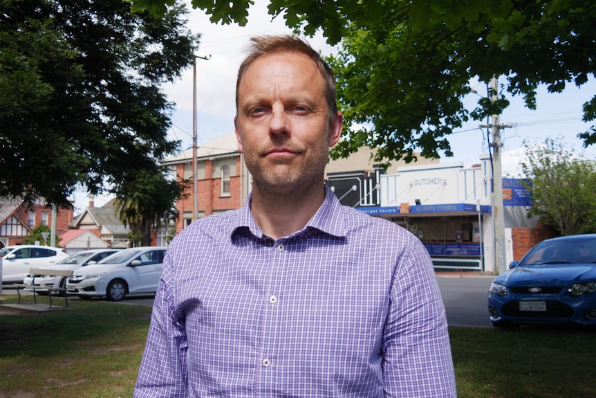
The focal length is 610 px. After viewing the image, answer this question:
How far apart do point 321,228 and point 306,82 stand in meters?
0.49

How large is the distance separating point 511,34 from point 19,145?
21.9 ft

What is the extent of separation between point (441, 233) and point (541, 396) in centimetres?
2762

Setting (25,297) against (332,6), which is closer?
(332,6)

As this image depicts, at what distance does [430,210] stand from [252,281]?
30.1m

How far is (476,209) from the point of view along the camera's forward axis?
30375 mm

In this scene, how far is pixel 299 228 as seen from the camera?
2.03 m

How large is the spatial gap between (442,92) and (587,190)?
24734mm

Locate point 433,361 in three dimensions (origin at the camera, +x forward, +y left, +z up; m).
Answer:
(1.77, -0.39, -0.47)

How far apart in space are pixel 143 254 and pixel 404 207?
17.2 meters

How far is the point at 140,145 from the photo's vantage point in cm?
1223

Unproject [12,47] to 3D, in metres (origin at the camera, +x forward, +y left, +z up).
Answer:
(8.57, 4.03, 2.13)

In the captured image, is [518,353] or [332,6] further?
[518,353]

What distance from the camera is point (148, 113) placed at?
11.9 m

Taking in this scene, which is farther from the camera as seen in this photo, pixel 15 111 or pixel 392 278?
pixel 15 111

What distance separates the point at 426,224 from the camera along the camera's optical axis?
3391 centimetres

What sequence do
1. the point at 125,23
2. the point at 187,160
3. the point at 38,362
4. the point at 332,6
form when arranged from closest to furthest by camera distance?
the point at 332,6
the point at 38,362
the point at 125,23
the point at 187,160

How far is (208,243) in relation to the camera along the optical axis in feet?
6.90

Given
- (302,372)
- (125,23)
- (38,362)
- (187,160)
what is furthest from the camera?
(187,160)

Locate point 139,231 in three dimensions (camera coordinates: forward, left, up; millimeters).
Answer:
(42781, 11168, -2287)

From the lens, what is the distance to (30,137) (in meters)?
8.67

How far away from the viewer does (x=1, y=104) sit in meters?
7.62

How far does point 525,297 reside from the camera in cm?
1022
